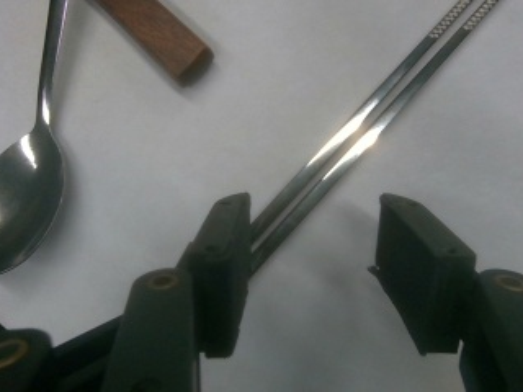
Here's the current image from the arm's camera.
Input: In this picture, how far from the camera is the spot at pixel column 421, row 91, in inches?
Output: about 4.7 inches
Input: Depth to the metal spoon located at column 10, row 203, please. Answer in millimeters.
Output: about 120 millimeters
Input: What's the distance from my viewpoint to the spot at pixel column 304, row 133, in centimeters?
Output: about 12.3 centimeters
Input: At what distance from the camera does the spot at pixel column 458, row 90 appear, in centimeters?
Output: about 11.8 centimeters
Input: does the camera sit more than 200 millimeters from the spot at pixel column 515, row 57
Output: no
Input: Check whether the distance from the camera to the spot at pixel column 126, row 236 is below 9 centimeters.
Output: no
